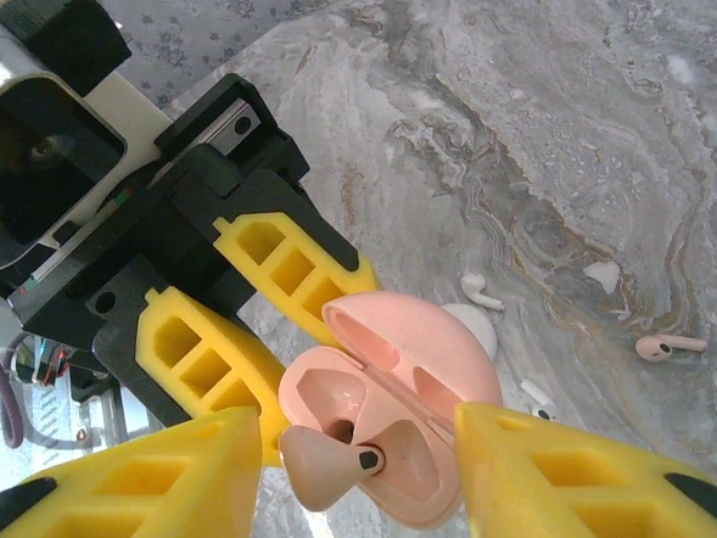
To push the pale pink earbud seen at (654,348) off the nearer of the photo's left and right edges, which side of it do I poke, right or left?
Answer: left
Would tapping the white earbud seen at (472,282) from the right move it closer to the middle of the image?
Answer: yes
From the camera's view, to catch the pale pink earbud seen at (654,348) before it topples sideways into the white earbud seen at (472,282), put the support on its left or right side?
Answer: left
